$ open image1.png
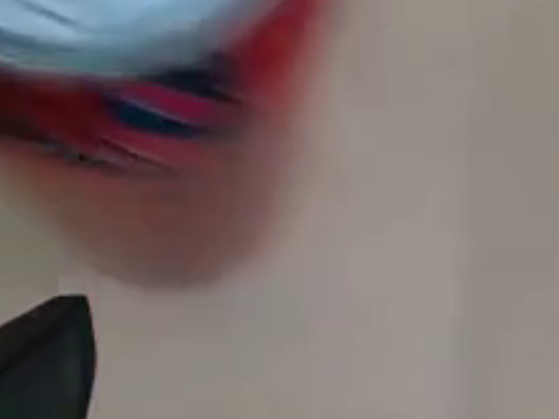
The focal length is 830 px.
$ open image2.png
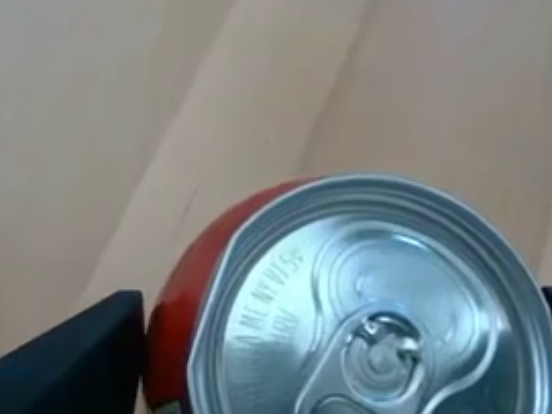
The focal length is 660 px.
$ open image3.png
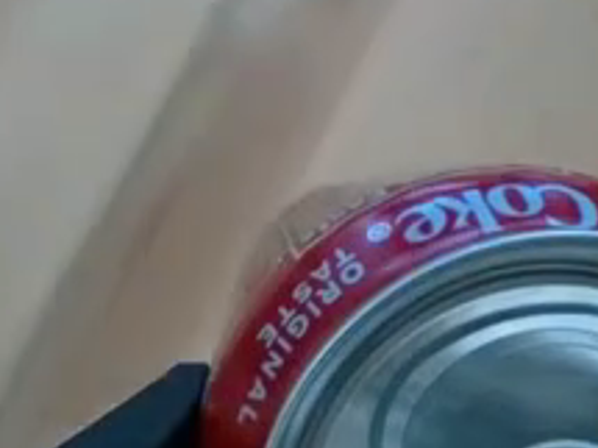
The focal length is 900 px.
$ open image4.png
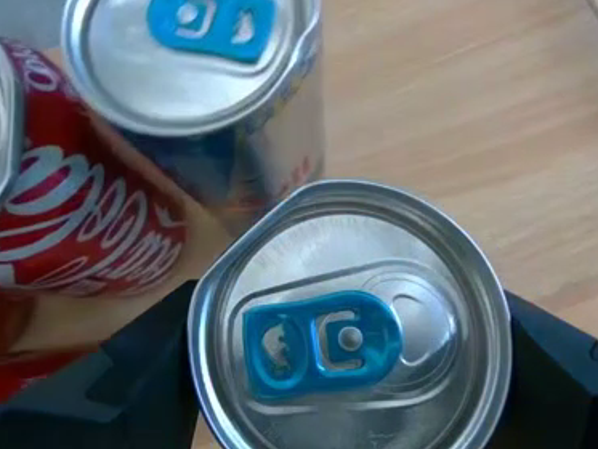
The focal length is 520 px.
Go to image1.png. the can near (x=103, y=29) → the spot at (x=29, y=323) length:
4.1 cm
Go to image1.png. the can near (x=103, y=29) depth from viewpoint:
11.3 cm
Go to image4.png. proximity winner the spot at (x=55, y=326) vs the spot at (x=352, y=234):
The spot at (x=352, y=234)
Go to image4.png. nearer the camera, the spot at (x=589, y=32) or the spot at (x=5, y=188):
The spot at (x=5, y=188)
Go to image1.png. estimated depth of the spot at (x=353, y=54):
22.2 cm
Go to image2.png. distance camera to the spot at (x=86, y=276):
20.7 cm
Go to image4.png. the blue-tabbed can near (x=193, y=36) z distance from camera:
10.1 cm
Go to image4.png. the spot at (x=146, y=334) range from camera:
7.8 cm
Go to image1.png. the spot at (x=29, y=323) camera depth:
9.6 cm
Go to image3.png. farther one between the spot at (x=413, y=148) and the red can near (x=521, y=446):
The spot at (x=413, y=148)
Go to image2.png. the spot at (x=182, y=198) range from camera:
22.0 cm
